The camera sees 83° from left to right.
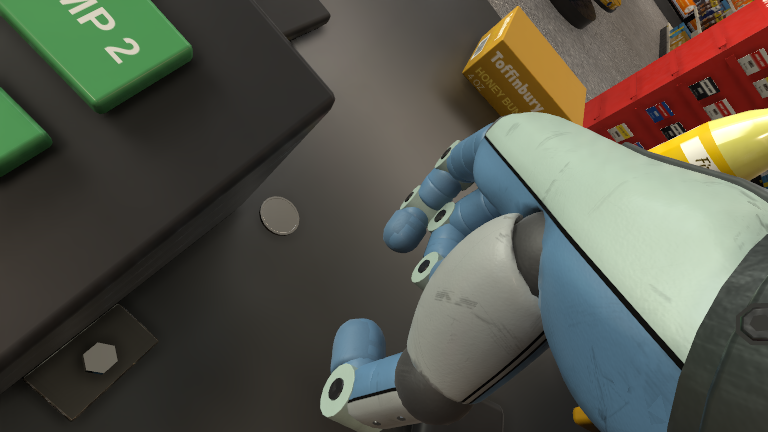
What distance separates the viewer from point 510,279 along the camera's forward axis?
2.92 inches

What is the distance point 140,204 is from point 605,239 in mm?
129

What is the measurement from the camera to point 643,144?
2559 mm

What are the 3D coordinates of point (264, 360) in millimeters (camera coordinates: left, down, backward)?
(59, 72, -215)

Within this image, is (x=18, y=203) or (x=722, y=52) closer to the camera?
(x=18, y=203)

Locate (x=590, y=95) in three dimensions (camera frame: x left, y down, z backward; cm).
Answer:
(-169.5, -98.9, -356.1)

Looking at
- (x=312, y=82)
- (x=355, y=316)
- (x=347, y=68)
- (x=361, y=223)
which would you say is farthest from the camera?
(x=347, y=68)

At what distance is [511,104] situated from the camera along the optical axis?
0.459 m

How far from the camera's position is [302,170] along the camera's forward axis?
276 millimetres

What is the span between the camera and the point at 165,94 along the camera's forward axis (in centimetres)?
14.3

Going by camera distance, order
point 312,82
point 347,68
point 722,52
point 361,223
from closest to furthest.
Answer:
point 312,82
point 361,223
point 347,68
point 722,52

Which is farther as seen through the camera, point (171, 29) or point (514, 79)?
point (514, 79)

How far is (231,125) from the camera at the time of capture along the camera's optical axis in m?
0.150

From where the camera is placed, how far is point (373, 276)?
278 mm

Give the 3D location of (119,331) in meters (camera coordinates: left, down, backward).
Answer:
(0.110, 0.048, -0.180)

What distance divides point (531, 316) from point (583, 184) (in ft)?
0.078

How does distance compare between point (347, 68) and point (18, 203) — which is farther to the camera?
point (347, 68)

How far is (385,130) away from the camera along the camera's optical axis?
1.125 feet

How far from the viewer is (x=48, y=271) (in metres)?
0.122

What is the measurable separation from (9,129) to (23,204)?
0.068 ft

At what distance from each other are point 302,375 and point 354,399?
129 mm

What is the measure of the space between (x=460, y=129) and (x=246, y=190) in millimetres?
268

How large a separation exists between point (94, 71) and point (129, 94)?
0.035 feet
